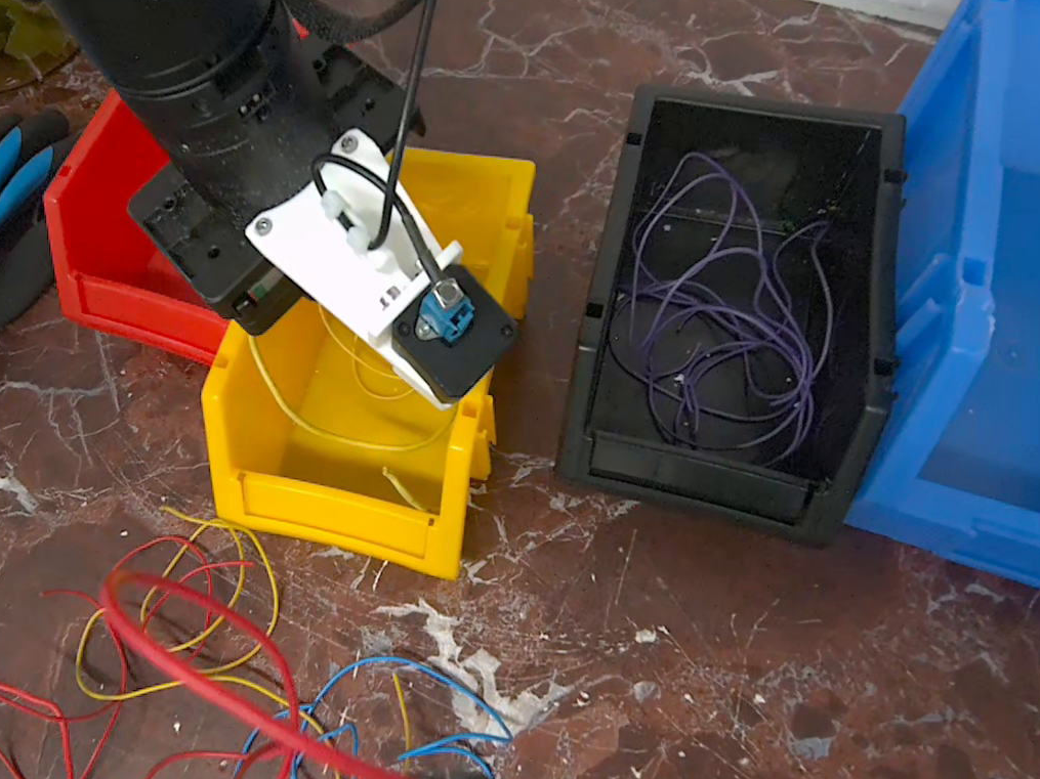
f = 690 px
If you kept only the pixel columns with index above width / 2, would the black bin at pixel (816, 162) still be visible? Yes
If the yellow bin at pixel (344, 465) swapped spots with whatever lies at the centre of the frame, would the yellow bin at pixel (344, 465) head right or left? Right
